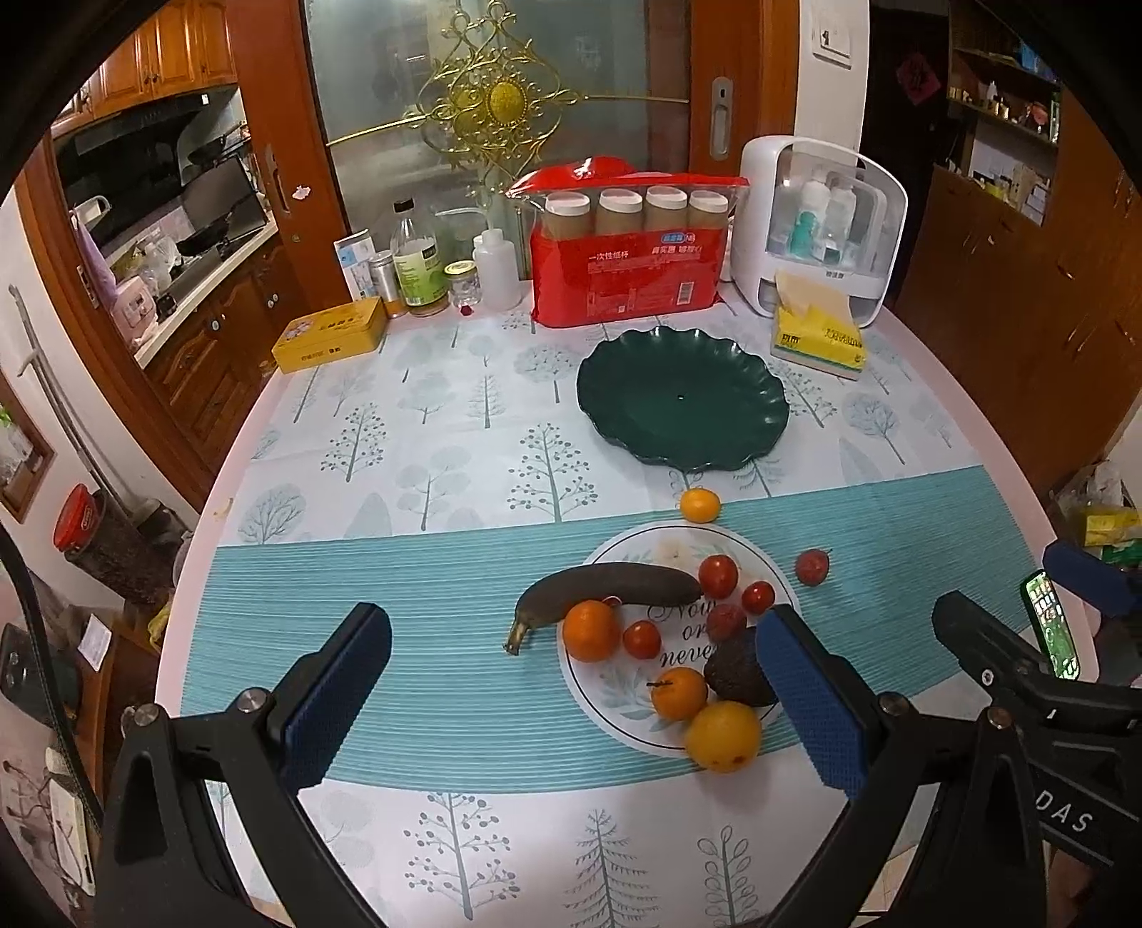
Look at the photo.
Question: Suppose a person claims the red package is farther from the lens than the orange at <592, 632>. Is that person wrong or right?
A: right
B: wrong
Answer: A

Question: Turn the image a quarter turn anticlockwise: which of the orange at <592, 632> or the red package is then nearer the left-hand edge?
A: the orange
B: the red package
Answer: B

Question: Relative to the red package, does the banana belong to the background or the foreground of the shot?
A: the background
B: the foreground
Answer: B

